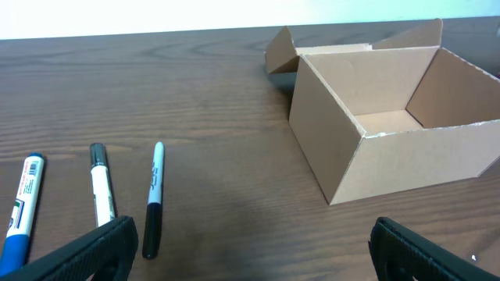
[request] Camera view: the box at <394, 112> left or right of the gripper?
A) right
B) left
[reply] A
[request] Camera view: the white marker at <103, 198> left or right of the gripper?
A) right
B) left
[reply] B
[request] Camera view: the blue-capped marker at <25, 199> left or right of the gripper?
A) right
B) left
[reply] B
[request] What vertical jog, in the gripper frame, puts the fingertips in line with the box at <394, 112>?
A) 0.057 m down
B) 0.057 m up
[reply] A
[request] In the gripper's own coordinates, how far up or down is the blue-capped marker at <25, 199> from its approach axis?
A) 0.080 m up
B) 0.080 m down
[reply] B
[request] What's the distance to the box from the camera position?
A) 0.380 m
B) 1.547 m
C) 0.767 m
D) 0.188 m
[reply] A
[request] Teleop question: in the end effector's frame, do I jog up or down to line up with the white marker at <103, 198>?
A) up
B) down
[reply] B
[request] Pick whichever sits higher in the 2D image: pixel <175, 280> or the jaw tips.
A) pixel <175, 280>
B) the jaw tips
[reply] B
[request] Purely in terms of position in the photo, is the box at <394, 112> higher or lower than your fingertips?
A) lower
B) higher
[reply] B
